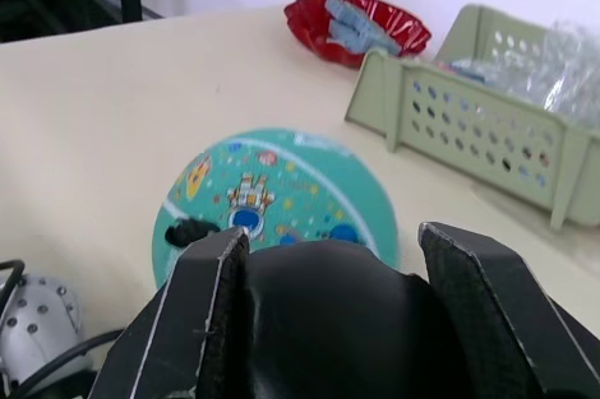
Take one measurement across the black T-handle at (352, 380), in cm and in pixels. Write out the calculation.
True span ≈ 3.4 cm
Edges: (235, 380), (469, 380)
Span in the image = 469 - 235 = 234 px
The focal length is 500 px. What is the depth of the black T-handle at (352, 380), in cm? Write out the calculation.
Distance from the camera = focal length × true span / span in the image = 500 × 3.4 / 234 = 7.3 cm
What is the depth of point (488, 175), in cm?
53.4
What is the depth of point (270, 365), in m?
0.069
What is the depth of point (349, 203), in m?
0.295
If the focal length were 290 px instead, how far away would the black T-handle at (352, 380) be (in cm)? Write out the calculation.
Distance from the camera = focal length × true span / span in the image = 290 × 3.4 / 234 = 4.2 cm
